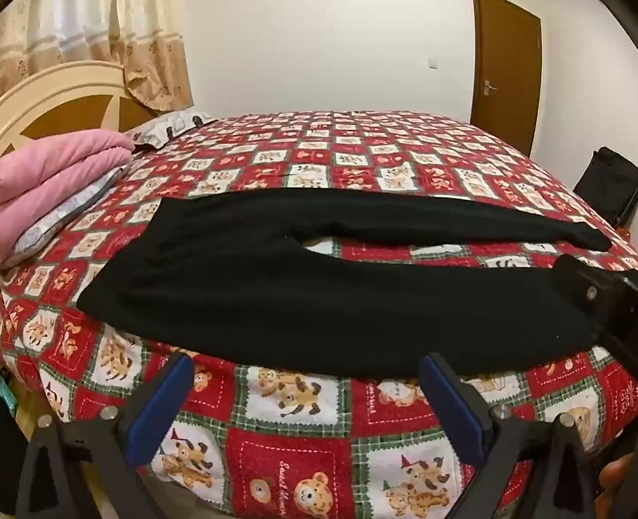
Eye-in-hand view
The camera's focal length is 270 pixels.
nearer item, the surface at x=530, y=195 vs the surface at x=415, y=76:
the surface at x=530, y=195
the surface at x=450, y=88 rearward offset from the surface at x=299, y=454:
175.0 centimetres
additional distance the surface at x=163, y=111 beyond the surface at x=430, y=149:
55.3 centimetres
